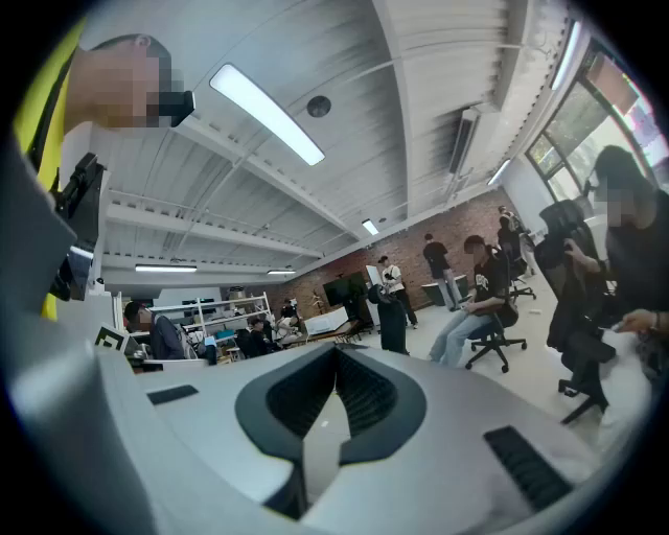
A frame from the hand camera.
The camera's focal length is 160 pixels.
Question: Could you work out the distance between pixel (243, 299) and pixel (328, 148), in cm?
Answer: Straight line: 390.6 cm.

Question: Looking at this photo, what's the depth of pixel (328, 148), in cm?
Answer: About 172.6 cm.

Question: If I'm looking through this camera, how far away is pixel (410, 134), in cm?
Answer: Depth: 151.4 cm.

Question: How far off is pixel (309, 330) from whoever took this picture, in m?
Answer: Approximately 2.293 m.

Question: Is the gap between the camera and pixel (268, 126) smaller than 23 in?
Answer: No.

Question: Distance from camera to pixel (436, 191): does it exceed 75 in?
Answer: Yes.

